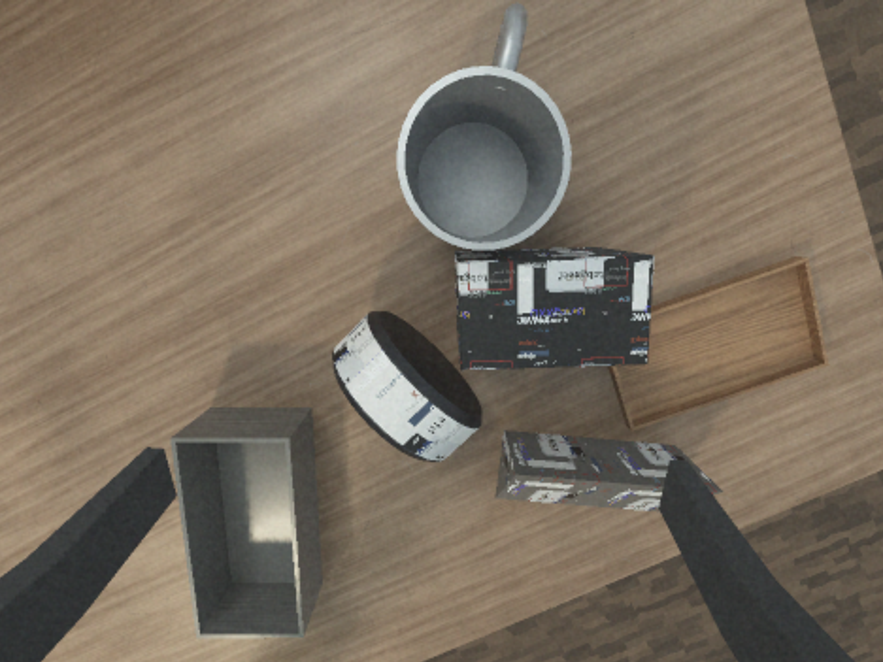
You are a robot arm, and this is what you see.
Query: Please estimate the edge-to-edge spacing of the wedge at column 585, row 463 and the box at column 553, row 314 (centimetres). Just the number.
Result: 6.6
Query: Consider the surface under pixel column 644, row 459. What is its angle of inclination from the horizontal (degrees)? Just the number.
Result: 90
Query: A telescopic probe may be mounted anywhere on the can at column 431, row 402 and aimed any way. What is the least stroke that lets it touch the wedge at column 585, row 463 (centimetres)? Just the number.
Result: 3.0
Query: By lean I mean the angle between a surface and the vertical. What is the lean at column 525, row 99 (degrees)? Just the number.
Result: 1
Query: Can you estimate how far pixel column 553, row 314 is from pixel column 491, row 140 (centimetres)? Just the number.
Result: 11.9
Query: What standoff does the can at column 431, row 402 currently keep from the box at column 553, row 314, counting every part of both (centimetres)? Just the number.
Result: 1.5
